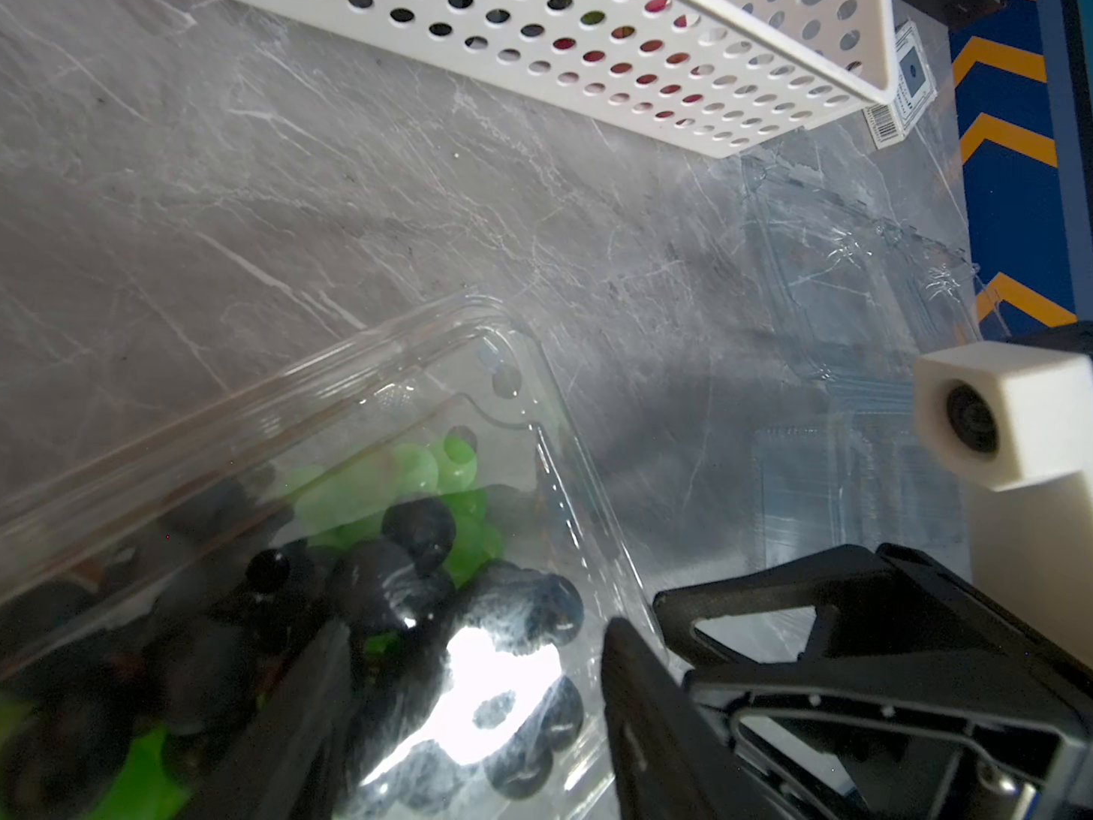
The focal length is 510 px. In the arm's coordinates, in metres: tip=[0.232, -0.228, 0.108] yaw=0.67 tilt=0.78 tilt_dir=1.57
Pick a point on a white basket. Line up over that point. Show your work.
White basket: at (627, 45)
Where the gripper would land: (339, 548)
Offset right in the image ≈ 0.088 m
Offset up in the image ≈ 0.172 m
Image right, in the arm's axes = (cos(yaw), sin(yaw)) = (cos(0.67), sin(0.67)) = (0.784, 0.621)
Image up, in the arm's axes = (-sin(yaw), cos(yaw)) = (-0.621, 0.784)
Move = offset right · image right + offset up · image up = 0.088 · (0.784, 0.621) + 0.172 · (-0.621, 0.784) = (-0.038, 0.189) m
New position = tip + move = (0.232, -0.228) + (-0.038, 0.189) = (0.194, -0.039) m
Length of the move = √((-0.038)² + 0.189²) = 0.193 m
Lined up before the move (within 0.02 m)? 0.193 ≥ 0.02, so no
